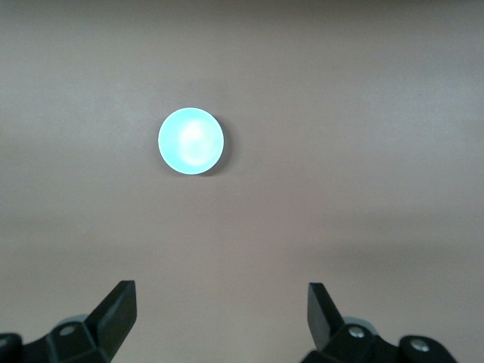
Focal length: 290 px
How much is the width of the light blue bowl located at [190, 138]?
Best guess: 12.1 cm.
